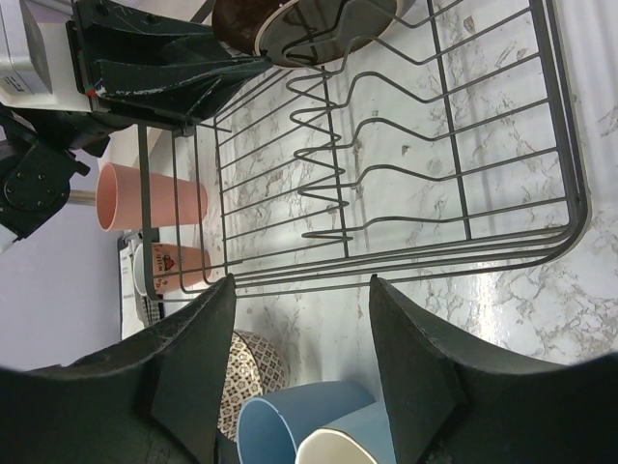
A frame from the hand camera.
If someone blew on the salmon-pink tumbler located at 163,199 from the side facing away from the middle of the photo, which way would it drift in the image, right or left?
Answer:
right
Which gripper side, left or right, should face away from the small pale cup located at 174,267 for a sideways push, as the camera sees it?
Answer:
right
